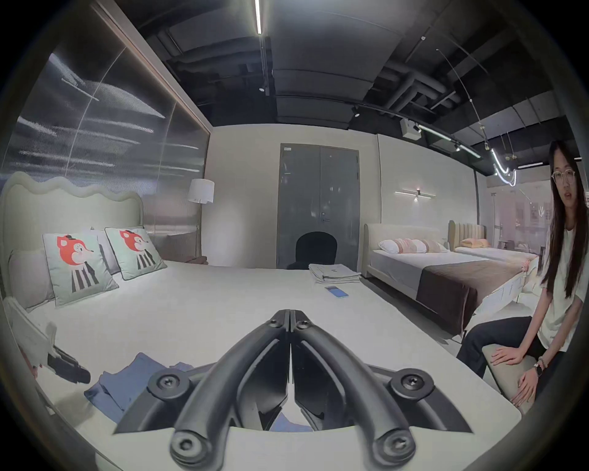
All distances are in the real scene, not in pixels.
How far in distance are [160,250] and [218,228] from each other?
3.947 ft

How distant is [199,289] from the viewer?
797mm

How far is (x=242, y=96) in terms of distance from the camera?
8.956ft

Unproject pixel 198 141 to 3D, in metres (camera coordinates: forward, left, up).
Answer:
(2.384, 1.638, 1.619)

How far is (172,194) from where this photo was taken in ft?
6.327

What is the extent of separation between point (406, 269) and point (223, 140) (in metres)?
3.553

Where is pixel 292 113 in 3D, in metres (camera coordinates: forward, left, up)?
(2.538, 0.035, 2.126)

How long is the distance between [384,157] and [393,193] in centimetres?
73.6

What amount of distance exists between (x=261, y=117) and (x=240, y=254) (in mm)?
2570

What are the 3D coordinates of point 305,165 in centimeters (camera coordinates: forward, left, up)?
(286.0, -19.3, 123.2)

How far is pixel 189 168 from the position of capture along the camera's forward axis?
2.265 meters

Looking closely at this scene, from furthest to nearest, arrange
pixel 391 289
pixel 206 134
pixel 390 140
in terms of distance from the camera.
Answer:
pixel 390 140
pixel 206 134
pixel 391 289

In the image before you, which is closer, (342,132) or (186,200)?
(186,200)

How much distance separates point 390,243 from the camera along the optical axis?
249.9 cm

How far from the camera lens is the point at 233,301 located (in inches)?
28.23

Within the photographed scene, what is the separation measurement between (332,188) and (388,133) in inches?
73.43

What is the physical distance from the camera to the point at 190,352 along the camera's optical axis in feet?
1.129

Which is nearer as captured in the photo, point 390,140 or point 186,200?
point 186,200

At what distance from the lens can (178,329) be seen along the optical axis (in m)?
0.434

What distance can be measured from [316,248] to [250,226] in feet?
4.406

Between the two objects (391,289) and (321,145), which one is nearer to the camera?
(391,289)

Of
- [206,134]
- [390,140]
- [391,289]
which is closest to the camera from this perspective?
[391,289]

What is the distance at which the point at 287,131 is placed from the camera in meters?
2.802
